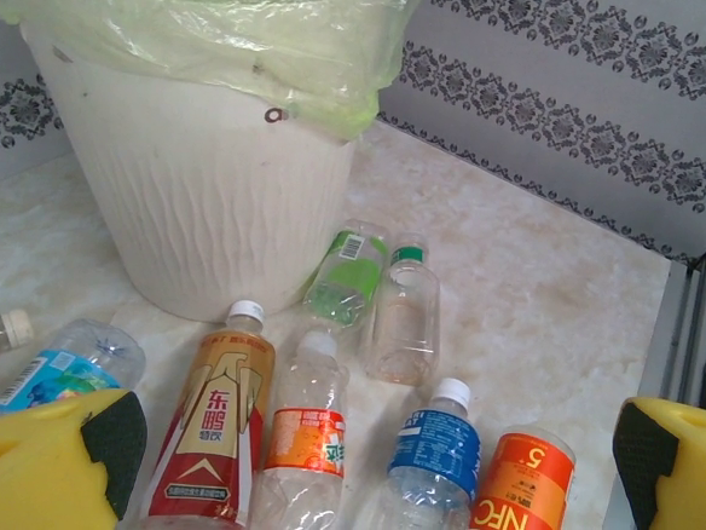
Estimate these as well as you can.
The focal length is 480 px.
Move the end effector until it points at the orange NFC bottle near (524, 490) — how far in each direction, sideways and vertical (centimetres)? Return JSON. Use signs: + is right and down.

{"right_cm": 10.0, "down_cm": 22.0}

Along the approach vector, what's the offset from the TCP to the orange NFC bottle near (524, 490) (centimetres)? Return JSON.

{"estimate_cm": 14.7}

